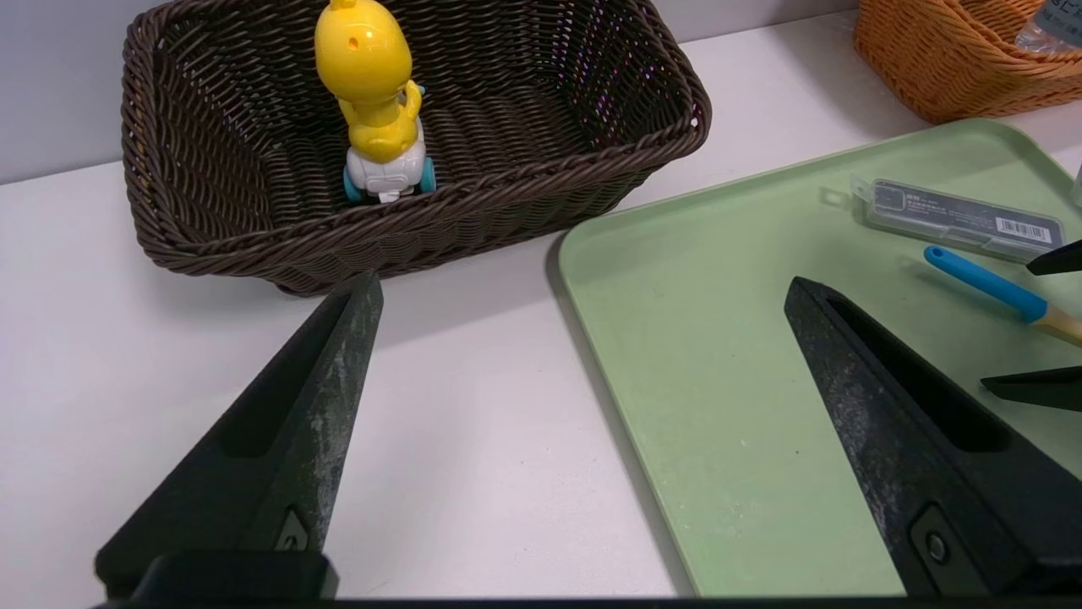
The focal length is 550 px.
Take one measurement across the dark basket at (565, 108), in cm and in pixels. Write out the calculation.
Actual size ≈ 29.4 cm
Edge pixels: (122, 147), (697, 147)
Apparent size = 697 - 122 = 575 px
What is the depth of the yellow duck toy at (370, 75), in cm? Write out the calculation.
Actual size ≈ 4.7 cm
Edge pixels: (333, 93), (411, 57)
Apparent size = sqrt((411 - 333)^2 + (93 - 57)^2) = 86 px
Distance from the camera = focal length * actual size / apparent size = 550 * 4.7 / 86 = 30.1 cm
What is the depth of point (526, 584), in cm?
27.1
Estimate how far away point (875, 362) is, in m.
0.091
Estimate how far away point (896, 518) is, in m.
0.085
